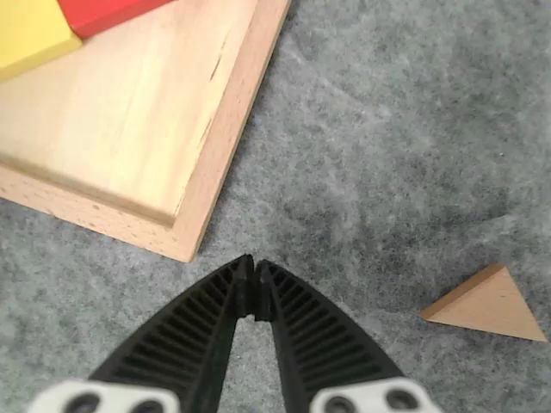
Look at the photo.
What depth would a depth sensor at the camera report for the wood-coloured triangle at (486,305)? Looks like 13.9 cm.
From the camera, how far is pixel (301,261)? Roughly 14.4 cm from the viewpoint.
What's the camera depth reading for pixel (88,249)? Looks like 14.0 cm.
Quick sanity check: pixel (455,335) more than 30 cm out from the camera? no
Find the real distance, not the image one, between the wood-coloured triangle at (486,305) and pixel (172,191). I'd say 11.8 cm.
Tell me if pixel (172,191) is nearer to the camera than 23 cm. yes
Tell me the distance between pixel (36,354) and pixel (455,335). I'd say 15.4 cm.
